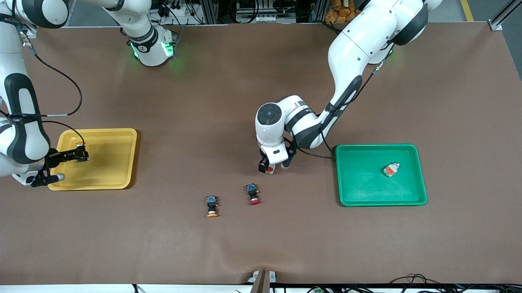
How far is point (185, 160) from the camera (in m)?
1.11
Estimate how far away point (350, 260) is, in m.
0.97
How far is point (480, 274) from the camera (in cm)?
94.6
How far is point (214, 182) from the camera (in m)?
1.08
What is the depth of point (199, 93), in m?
1.23
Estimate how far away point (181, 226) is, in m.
1.02
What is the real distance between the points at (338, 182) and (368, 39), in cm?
57.2
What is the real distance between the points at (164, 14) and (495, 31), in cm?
226.4
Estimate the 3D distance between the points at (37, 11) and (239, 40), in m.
0.82
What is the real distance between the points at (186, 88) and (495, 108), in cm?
138.8
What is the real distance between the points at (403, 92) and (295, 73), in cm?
49.8
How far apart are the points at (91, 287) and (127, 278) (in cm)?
12.7
